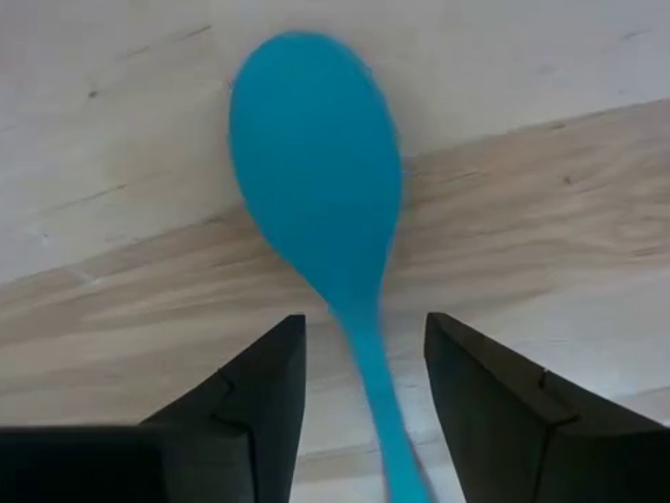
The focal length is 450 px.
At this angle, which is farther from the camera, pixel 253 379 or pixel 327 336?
pixel 327 336

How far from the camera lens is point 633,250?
0.132m

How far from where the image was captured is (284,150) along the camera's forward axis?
105 millimetres

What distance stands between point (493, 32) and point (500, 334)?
0.087 m

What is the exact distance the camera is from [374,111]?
104mm

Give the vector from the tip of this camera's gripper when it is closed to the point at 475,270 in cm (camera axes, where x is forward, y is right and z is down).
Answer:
(2.2, 3.1, -1.5)

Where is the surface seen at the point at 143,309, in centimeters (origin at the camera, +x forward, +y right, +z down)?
(12.8, -5.5, 1.7)

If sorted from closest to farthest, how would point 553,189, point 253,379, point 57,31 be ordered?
point 253,379
point 57,31
point 553,189

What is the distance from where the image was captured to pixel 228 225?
12.0cm

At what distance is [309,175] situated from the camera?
0.351ft

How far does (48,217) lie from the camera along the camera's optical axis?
4.52 inches

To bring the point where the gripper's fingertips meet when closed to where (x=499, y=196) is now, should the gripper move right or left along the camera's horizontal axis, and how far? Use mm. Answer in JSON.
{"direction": "right", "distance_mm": 35}

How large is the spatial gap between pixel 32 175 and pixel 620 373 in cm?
18.7

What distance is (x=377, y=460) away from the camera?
0.531ft

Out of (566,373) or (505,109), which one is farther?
(566,373)

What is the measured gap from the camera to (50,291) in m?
0.124

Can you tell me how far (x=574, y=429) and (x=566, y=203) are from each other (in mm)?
84

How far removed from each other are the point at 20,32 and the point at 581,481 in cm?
13.0

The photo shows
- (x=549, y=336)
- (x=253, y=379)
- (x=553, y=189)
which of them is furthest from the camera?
(x=549, y=336)

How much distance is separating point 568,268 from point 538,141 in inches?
1.61

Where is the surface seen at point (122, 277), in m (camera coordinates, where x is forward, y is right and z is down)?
(0.124, -0.059, 0.007)

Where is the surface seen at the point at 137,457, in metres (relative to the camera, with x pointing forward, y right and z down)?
(0.035, -0.015, 0.016)

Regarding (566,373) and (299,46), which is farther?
(566,373)

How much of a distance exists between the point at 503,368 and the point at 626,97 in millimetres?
82

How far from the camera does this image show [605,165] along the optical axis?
4.74 inches

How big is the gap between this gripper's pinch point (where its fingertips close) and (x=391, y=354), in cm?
3.6

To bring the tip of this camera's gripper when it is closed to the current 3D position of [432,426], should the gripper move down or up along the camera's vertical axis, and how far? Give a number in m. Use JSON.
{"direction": "down", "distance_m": 0.041}
